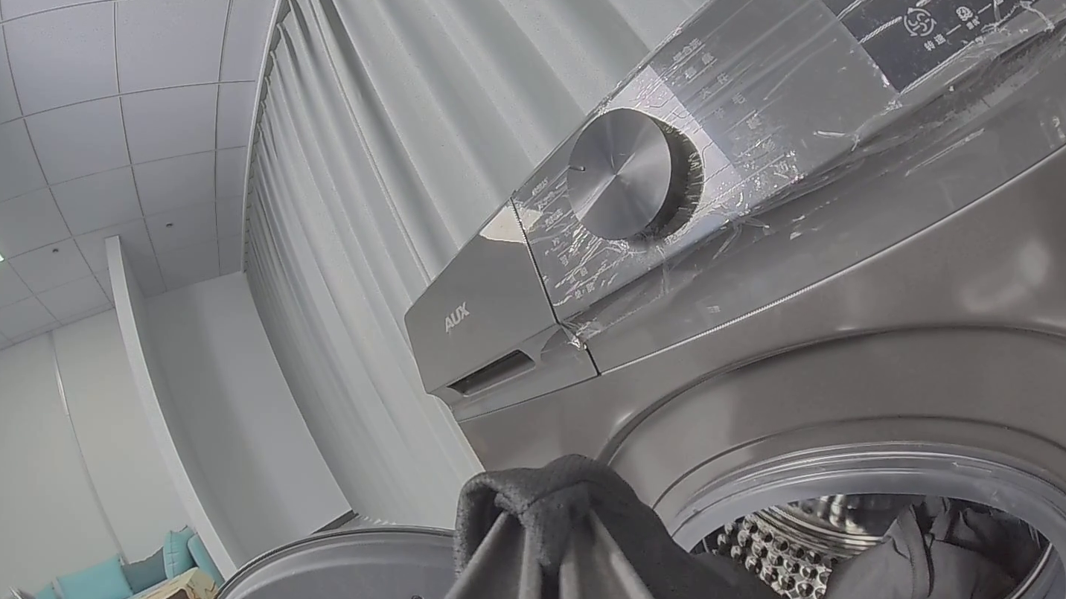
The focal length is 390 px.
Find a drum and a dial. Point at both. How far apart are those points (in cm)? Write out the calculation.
Drum: at (776, 564), depth ≈ 43.3 cm
Dial: at (623, 175), depth ≈ 16.7 cm
Offset across the image ≈ 53.8 cm
Depth offset = 43.3 - 16.7 = 26.6 cm
Total distance = √(offset across the image² + depth offset²) = √(53.8² + 26.6²) = 60.0 cm
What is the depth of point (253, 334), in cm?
333.7
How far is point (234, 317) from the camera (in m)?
3.30
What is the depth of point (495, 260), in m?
0.27
